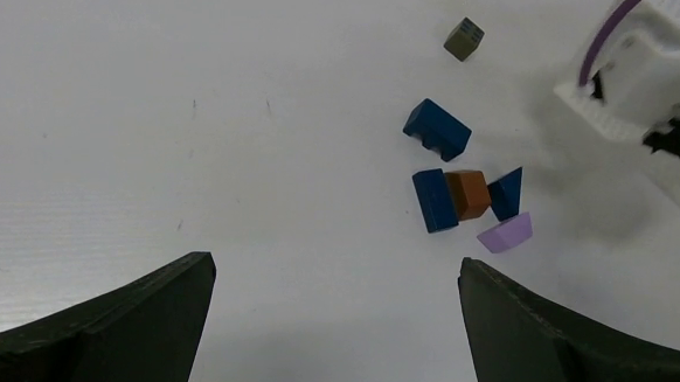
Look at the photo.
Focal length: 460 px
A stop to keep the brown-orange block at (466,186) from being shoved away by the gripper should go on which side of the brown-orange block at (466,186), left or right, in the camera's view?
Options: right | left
right
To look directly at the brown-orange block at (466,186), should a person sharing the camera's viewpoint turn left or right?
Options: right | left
right
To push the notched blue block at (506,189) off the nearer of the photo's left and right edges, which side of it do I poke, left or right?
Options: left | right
left
